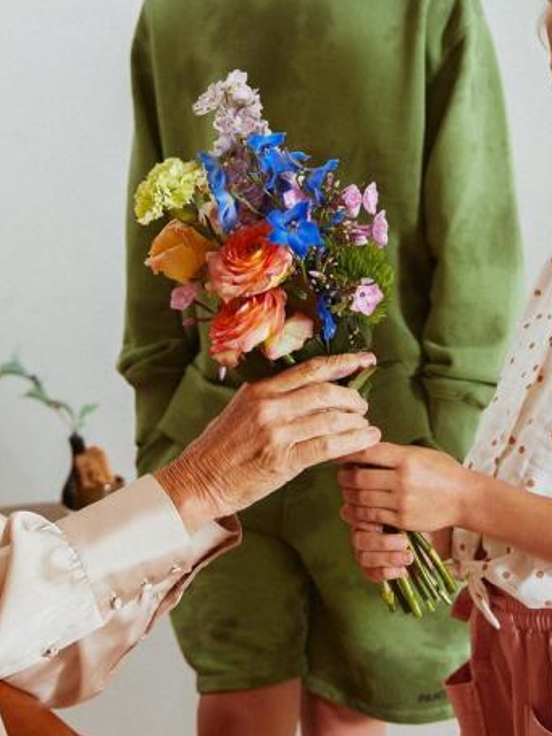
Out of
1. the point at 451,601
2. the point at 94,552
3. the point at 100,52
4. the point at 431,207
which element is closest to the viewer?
the point at 94,552

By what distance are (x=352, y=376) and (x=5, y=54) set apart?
58.0 inches

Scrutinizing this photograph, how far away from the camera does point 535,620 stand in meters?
1.80

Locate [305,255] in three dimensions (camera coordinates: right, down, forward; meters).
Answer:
(0.03, -0.12, 1.74)

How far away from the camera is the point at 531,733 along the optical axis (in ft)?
5.82

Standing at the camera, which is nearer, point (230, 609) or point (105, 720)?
point (230, 609)

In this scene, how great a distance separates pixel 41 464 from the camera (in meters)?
3.42

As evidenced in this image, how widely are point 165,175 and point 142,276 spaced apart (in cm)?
87

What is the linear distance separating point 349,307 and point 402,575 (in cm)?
35

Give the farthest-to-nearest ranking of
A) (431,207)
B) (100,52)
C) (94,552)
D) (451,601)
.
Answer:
(100,52) → (431,207) → (451,601) → (94,552)

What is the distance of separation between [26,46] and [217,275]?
1.79m

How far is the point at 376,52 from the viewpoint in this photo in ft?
7.72

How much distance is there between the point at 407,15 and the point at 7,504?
159 centimetres

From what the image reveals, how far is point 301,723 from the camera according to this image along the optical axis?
2.95 meters

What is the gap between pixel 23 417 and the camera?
3.45 m

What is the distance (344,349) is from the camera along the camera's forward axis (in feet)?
6.08

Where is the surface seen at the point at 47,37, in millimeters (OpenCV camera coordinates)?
(-471, -682, 3274)

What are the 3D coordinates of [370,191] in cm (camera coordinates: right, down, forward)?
(10, -19, 171)

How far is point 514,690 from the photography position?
1823mm

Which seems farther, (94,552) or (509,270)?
(509,270)

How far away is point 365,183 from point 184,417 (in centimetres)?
48

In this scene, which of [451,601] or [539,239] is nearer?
[451,601]

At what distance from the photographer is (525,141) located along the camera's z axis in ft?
8.98
